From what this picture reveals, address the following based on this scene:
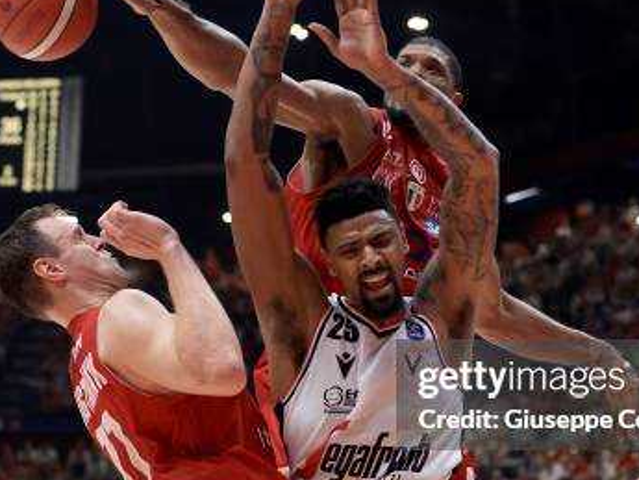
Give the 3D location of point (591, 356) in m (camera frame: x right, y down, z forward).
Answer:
(0.88, 0.38, 5.06)

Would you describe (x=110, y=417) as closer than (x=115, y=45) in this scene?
Yes

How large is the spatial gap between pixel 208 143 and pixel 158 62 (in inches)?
51.3

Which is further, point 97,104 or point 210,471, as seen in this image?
point 97,104

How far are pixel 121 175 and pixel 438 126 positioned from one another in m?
17.7

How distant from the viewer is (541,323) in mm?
5133

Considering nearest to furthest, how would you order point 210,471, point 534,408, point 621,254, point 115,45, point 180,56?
point 210,471
point 180,56
point 534,408
point 621,254
point 115,45

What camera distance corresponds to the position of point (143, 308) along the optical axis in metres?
3.58

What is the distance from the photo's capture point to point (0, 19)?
5209mm

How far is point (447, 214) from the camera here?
13.0 feet

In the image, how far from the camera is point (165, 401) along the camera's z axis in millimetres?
3582

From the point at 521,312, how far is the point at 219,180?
1625cm

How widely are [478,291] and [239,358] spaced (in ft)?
2.71

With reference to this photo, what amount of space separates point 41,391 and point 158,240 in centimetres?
1704

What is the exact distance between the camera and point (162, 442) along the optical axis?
3.61m

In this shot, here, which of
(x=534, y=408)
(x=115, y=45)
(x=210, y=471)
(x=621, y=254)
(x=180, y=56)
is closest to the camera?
(x=210, y=471)

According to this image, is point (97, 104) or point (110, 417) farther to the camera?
point (97, 104)

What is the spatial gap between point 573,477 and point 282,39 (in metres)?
11.1

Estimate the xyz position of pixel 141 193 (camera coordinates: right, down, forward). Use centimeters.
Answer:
(-246, -64, 2151)

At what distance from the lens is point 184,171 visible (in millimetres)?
21213

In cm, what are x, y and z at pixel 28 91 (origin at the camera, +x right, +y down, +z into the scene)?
(-299, -152, 1597)

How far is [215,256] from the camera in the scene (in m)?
21.6

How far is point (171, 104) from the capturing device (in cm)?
2140
